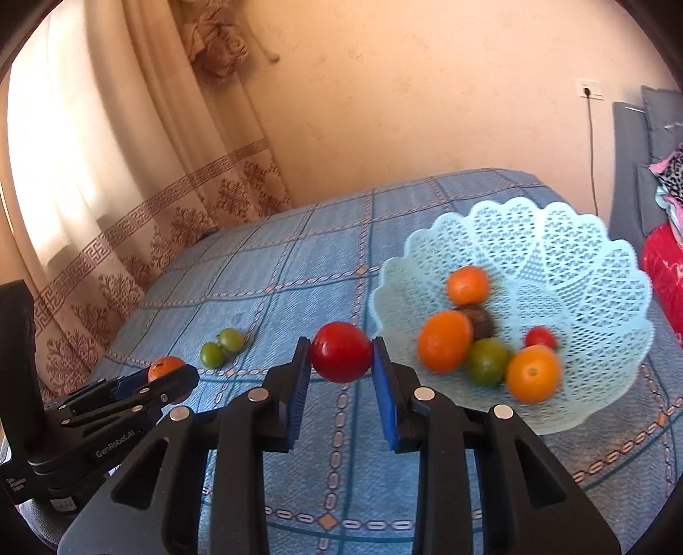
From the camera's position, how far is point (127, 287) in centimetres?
44.3

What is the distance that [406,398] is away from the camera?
0.260 feet

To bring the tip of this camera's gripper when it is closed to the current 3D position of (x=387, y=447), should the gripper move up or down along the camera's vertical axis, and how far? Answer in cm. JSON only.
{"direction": "down", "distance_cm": 7.7}

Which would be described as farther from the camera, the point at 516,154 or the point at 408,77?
the point at 516,154

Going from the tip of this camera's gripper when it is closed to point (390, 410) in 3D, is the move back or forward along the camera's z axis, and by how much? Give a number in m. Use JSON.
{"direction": "back", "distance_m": 0.055}

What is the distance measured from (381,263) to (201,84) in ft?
3.284

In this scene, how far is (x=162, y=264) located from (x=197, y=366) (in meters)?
0.428

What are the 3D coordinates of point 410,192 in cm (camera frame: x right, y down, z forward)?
(13.2, -15.9, 45.0)

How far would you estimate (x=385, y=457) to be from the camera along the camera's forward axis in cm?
14.4

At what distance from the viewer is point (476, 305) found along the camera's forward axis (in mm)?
186

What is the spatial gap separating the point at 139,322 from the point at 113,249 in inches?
10.54

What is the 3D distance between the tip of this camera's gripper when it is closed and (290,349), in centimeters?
13.5

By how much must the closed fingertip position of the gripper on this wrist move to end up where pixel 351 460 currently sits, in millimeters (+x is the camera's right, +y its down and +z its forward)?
(7, 87, 20)

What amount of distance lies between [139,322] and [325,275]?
0.376m

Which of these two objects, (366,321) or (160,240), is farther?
(160,240)

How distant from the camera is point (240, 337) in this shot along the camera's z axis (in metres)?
0.267

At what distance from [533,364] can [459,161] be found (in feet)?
3.509

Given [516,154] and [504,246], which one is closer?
[504,246]

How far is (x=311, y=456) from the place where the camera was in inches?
6.24

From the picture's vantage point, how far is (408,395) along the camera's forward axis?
81mm

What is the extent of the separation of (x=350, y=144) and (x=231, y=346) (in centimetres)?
99.1

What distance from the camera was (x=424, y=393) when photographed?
7.8 cm

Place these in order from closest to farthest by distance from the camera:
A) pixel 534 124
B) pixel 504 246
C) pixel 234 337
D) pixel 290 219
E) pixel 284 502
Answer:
pixel 284 502 < pixel 504 246 < pixel 234 337 < pixel 290 219 < pixel 534 124

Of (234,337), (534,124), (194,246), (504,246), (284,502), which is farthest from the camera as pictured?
(534,124)

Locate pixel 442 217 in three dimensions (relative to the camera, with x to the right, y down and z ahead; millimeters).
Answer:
(101, -60, 235)

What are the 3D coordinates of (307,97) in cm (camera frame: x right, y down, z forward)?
(-13.1, -75.1, 89.1)

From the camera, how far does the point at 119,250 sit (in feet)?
1.597
